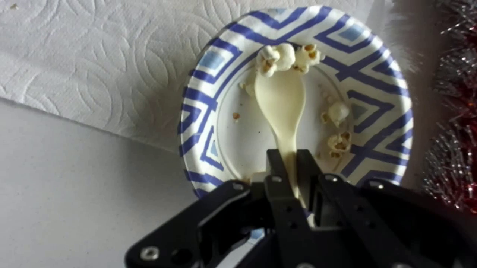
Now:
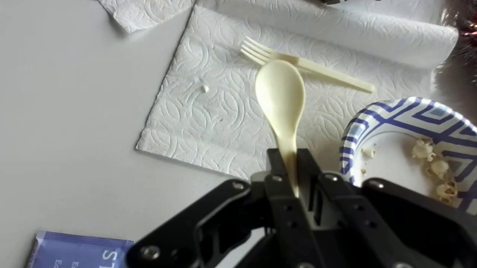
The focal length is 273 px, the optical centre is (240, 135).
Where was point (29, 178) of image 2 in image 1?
out of view
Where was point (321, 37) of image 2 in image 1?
out of view
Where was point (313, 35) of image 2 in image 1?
out of view
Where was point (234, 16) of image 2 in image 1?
out of view
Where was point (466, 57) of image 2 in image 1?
out of view
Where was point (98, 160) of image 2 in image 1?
out of view
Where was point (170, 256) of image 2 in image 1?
on the gripper
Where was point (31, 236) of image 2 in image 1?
out of view
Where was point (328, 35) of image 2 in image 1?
out of view
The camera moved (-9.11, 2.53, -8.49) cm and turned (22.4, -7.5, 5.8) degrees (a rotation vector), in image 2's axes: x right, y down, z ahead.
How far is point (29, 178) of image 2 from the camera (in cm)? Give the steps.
Same point in image 1: out of view, so can't triangulate
Depth by eye ~ 23.7 cm
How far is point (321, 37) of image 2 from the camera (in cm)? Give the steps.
Same point in image 1: out of view, so can't triangulate
Depth by eye ~ 31.2 cm
